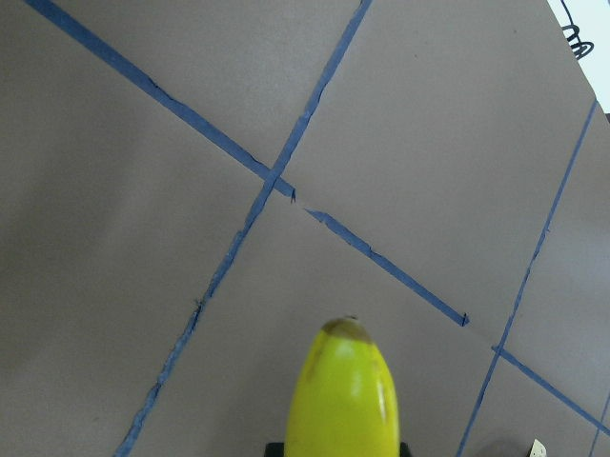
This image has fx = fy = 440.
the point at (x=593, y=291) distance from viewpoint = 70.3 centimeters
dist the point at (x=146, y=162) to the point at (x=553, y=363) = 63.4 centimeters
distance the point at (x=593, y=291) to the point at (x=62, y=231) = 75.1 centimeters
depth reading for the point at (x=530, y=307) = 59.2 centimeters
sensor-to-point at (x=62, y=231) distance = 26.8 centimeters
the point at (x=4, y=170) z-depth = 24.8 centimeters
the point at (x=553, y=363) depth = 64.8 centimeters
